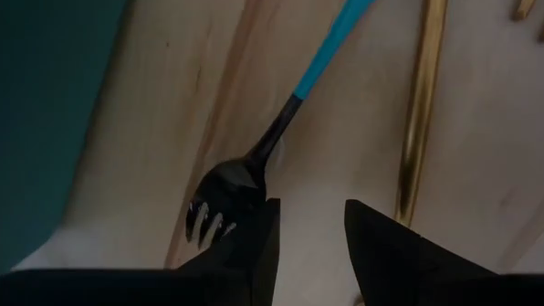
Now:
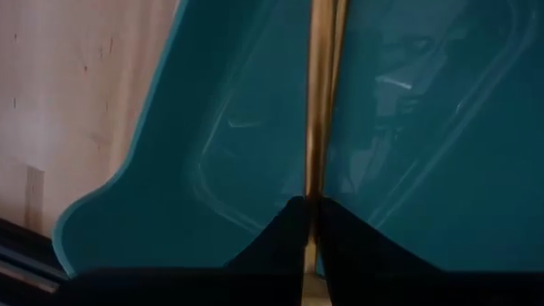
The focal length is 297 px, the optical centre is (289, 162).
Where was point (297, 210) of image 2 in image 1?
on the gripper
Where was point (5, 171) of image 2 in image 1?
out of view
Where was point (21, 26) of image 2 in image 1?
out of view
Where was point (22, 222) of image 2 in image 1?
out of view
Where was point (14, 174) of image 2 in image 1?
out of view
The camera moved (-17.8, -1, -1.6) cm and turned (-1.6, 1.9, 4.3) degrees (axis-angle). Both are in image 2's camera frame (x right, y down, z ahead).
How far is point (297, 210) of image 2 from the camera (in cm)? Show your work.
Same point in image 1: it moves with the camera, so can't triangulate
Depth by eye ~ 9.1 cm
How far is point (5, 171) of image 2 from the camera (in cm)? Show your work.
Same point in image 1: out of view, so can't triangulate
Depth by eye ~ 20.0 cm
